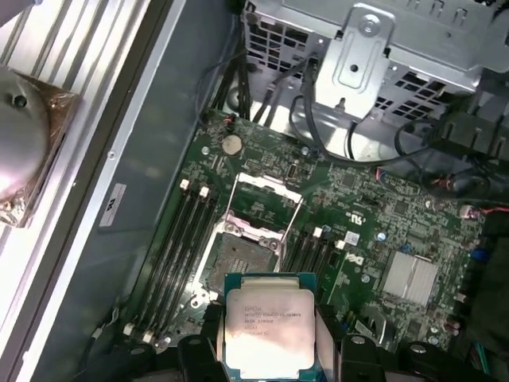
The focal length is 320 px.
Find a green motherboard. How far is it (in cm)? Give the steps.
Pixel: (386, 252)
Edge pixels: (162, 216), (445, 322)
Size in pixels = √((445 − 162)² + (322 − 216)²) = 302 px
Physical size ≈ 29.9 cm
Distance from the camera = focal length × physical size ÷ size in pixels = 320 × 29.9 ÷ 302 = 31.7 cm
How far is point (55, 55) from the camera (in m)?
0.35
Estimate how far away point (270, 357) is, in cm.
15.0
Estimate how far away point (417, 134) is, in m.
0.34
